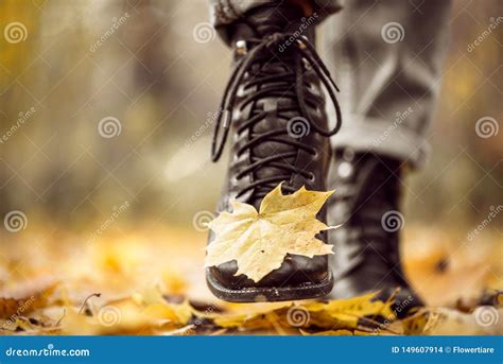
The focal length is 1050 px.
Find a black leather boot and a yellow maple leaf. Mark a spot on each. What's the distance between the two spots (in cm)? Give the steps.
Black leather boot: at (275, 141), depth ≈ 82.4 cm
Yellow maple leaf: at (269, 232), depth ≈ 83.5 cm
Difference across the image ≈ 7.3 cm
Depth difference = 83.5 − 82.4 = 1.1 cm
Straight-line distance = √(difference across the image² + depth difference²) = √(7.3² + 1.1²) = 7.4 cm
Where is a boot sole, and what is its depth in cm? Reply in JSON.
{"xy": [270, 291], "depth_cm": 80.3}
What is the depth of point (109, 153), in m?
0.897
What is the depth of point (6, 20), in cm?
90.4
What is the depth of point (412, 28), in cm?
88.4
